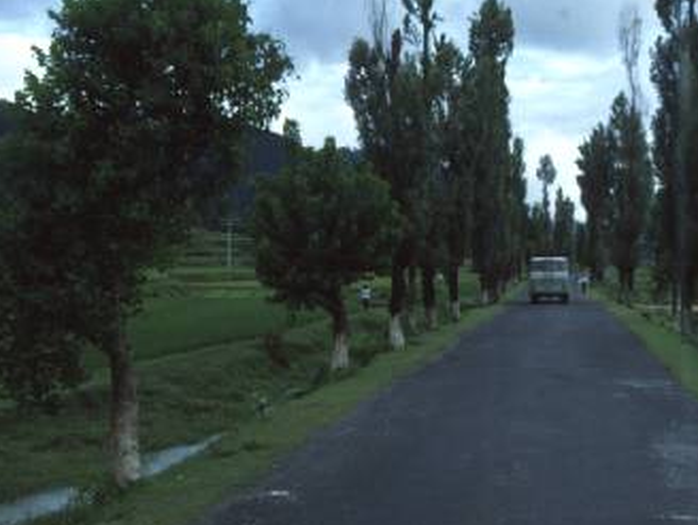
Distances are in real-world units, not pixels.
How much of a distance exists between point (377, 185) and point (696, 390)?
10198 mm

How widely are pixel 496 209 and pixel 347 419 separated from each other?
120 feet

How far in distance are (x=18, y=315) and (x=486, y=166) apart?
38106 mm

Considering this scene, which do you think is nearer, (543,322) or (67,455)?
(67,455)

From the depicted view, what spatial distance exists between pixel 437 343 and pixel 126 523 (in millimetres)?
23553

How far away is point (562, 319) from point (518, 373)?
2244cm

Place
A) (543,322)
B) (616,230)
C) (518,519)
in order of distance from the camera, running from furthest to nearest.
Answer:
(616,230) → (543,322) → (518,519)

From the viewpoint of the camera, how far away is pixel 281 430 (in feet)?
53.7

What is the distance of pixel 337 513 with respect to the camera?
407 inches

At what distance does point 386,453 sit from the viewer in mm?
13785

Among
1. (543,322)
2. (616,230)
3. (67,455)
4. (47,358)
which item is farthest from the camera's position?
(616,230)

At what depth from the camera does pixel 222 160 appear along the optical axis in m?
14.2

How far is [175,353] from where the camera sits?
28086mm

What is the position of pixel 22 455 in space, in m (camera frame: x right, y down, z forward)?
(-5.91, 3.50, 18.24)

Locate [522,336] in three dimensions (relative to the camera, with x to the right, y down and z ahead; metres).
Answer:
(5.91, 2.53, 34.92)

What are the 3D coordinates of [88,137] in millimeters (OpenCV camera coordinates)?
(-3517, -1693, 13529)

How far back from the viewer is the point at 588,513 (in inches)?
399

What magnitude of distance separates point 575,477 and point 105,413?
12694 mm

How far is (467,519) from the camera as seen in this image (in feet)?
32.5

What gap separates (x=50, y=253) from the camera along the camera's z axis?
13421mm

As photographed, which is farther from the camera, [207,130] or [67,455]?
[67,455]

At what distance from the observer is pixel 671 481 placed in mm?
11779
